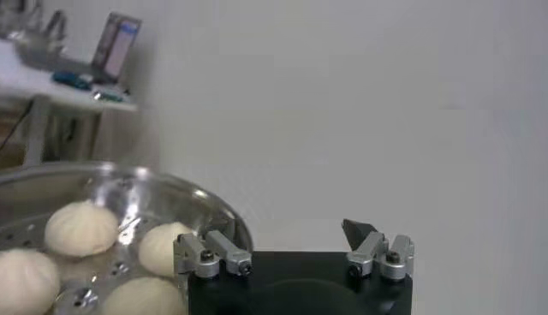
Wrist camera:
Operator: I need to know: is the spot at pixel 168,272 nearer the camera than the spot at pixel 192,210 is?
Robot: Yes.
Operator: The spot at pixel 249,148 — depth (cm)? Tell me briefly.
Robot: 65.7 cm.
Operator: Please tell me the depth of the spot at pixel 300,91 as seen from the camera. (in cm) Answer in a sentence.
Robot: The depth is 57.2 cm.
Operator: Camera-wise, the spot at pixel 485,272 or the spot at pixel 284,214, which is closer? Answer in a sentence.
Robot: The spot at pixel 485,272 is the nearer one.
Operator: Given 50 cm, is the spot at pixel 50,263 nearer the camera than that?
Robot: Yes.
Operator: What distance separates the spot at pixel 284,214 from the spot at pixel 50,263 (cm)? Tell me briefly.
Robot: Approximately 37.3 cm.
